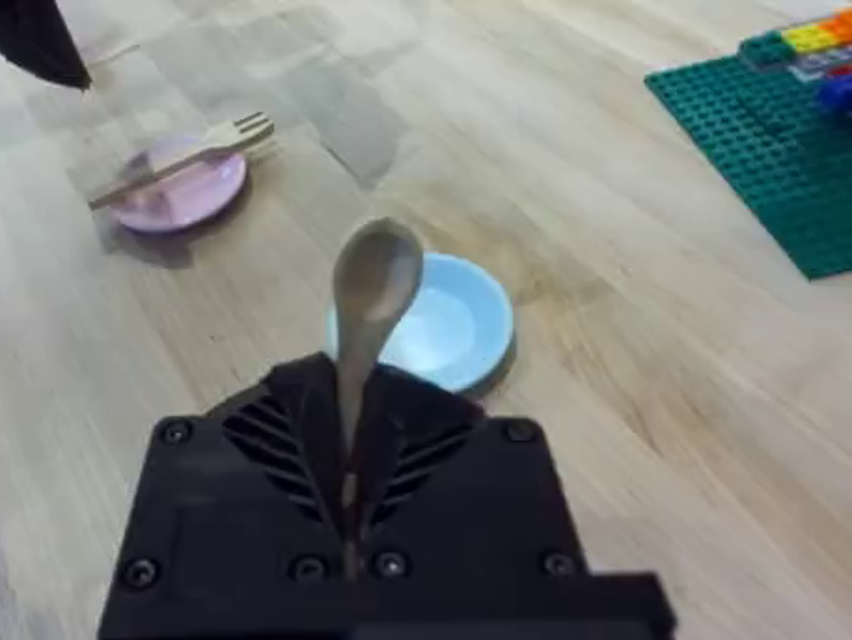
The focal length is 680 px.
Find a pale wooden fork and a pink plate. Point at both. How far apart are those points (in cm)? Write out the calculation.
Pale wooden fork: pixel (232, 137), depth ~ 38.9 cm
Pink plate: pixel (174, 204), depth ~ 37.7 cm
Gap in the image plane ~ 5.0 cm
Depth gap = 38.9 - 37.7 = 1.2 cm
Straight-line distance = sqrt(gap in the image plane**2 + depth gap**2) = sqrt(5.0**2 + 1.2**2) = 5.1 cm
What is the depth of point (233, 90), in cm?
45.2
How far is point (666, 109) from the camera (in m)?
0.37
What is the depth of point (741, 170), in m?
0.33
